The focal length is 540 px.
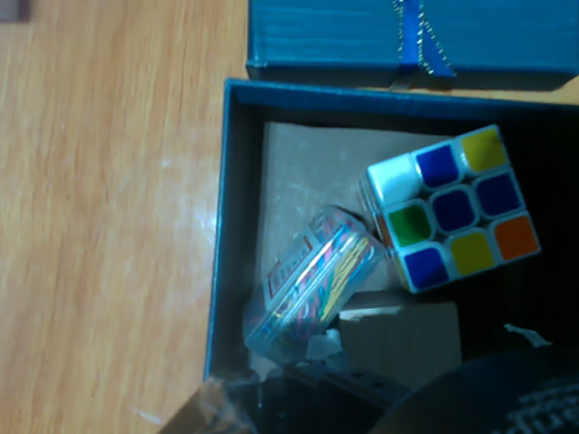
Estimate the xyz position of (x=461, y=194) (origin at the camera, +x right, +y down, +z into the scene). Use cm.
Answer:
(6.9, -0.9, 21.5)

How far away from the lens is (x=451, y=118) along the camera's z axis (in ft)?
0.73

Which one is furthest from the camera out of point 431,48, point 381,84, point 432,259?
point 381,84

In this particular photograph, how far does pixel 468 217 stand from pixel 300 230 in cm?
8.9

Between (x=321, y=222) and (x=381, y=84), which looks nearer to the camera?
(x=321, y=222)

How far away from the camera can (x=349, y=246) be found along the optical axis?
22.5cm

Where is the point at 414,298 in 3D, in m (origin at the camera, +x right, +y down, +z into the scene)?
(0.053, 0.035, 0.231)

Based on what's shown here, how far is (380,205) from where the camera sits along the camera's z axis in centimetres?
21.8

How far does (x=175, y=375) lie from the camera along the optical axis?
0.28m

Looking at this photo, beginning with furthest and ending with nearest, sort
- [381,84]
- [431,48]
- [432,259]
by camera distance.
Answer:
[381,84], [431,48], [432,259]

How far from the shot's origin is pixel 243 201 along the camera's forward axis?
0.25 meters

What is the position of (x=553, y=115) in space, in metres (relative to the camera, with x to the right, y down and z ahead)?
(0.103, -0.040, 0.209)

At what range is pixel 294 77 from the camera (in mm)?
263

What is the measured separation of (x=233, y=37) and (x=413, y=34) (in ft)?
0.30

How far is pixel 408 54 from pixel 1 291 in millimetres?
230

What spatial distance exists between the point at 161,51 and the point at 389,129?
0.12m

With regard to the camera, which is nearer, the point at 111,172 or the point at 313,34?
the point at 313,34

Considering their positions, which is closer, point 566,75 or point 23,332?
point 566,75

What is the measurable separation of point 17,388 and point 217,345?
0.13 metres

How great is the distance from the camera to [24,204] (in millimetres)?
285

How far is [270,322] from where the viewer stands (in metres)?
0.22

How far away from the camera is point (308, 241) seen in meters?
0.24
